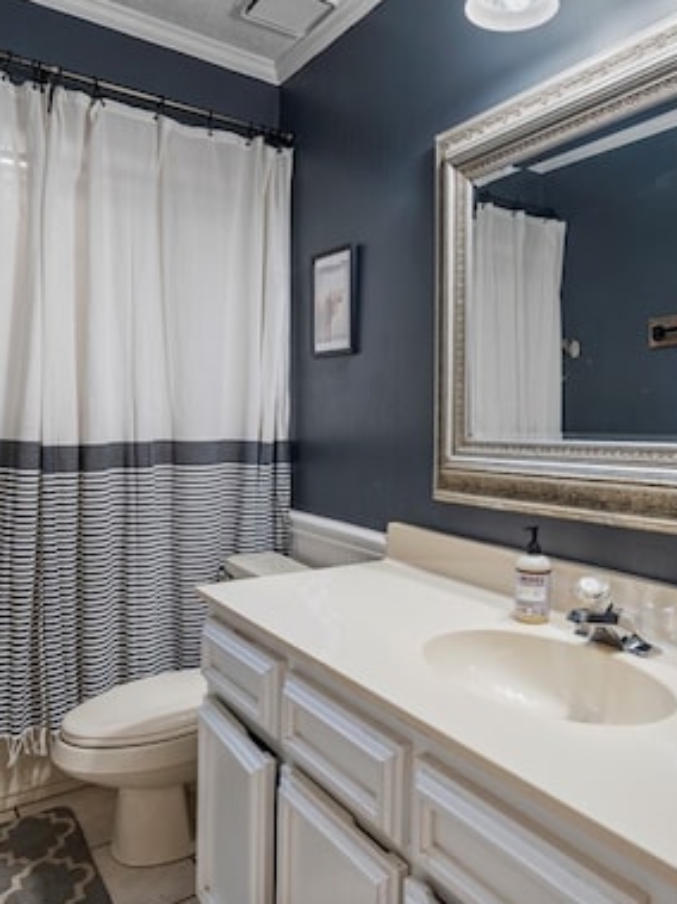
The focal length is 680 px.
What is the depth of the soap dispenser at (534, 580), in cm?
130.3
